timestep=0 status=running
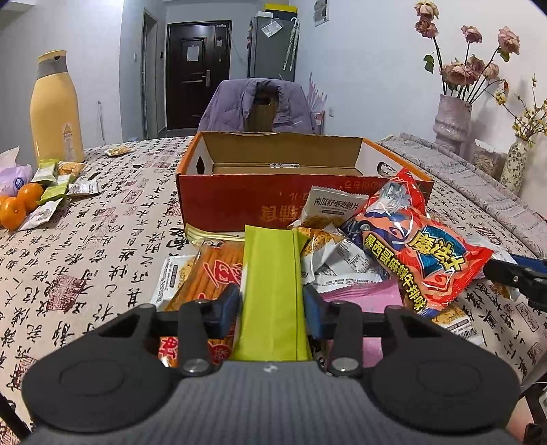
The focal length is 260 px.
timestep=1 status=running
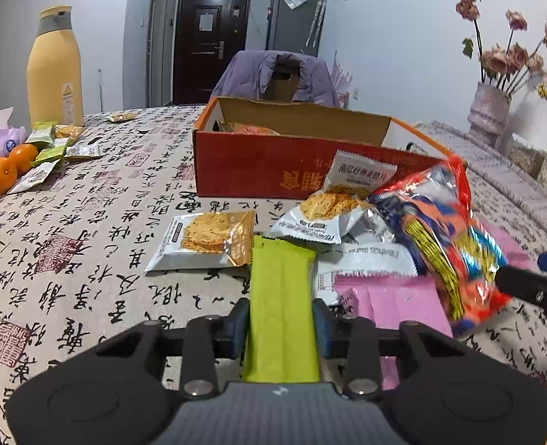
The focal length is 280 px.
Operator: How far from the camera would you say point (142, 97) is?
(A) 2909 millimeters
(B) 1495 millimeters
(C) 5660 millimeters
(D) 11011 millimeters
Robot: A
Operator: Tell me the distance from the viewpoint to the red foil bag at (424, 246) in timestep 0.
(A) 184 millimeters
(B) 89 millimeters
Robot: A
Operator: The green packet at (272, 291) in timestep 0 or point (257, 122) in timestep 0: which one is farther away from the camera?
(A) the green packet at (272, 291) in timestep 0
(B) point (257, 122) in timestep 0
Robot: B
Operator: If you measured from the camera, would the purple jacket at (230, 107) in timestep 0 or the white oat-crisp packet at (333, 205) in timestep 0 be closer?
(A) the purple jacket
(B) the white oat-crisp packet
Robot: B
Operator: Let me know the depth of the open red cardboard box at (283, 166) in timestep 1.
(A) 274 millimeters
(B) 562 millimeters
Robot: A
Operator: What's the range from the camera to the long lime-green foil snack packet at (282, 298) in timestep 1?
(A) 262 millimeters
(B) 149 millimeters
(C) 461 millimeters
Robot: B
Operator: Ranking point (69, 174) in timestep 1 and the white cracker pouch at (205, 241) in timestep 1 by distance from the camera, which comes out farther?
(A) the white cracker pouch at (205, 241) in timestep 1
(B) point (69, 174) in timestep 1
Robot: B
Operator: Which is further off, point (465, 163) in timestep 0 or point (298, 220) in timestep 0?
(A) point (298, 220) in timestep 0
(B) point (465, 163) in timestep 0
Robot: B
